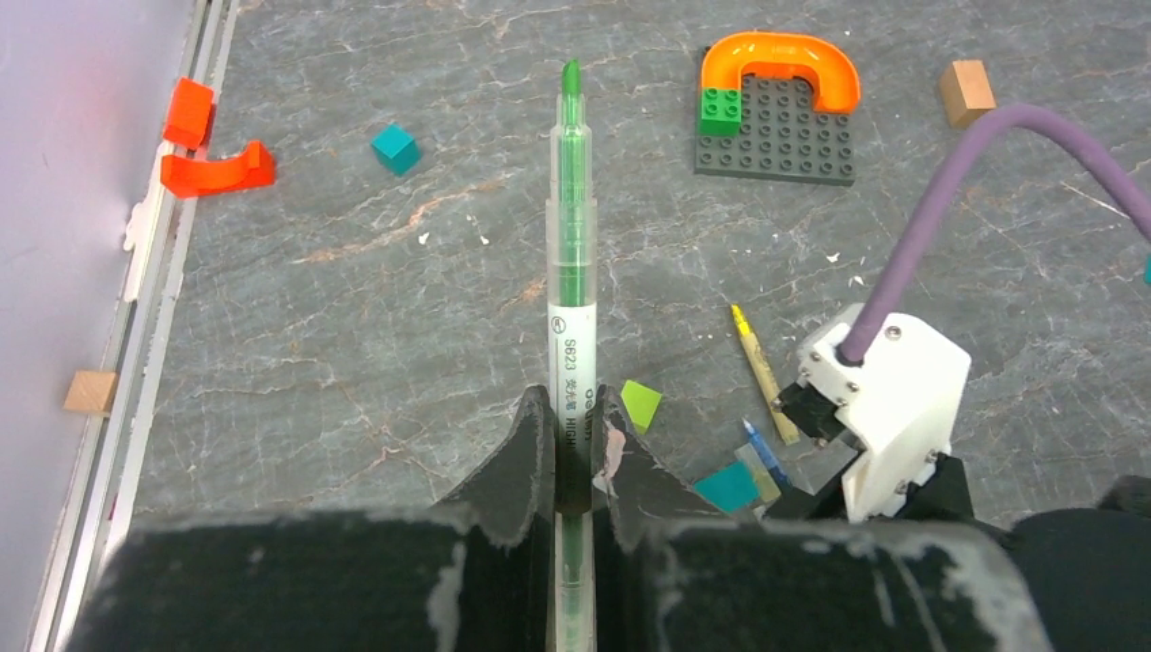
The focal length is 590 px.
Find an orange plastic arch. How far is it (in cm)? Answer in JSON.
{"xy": [749, 53], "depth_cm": 48.3}
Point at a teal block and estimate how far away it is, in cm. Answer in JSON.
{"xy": [397, 152], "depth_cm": 45.2}
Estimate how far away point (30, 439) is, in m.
0.404
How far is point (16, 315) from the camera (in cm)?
39.9
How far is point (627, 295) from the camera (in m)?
0.436
